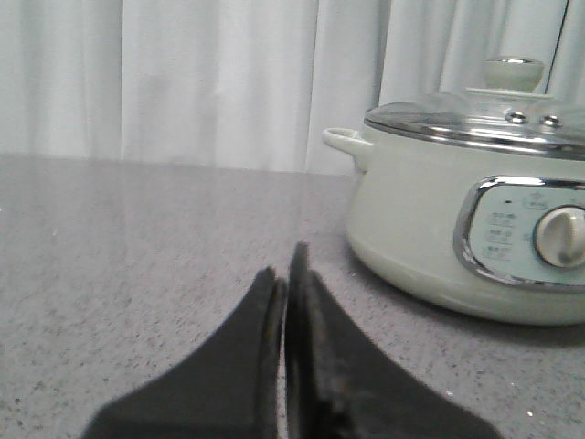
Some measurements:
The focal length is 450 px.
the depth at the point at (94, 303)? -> Estimated at 32.5 centimeters.
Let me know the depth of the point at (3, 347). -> It's 27.0 centimeters away.
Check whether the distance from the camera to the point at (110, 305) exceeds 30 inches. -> No.
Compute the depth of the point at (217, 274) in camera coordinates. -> Approximately 38.3 centimeters.
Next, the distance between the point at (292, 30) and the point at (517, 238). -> Looks like 53.8 centimeters.
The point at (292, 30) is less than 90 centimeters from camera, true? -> Yes.
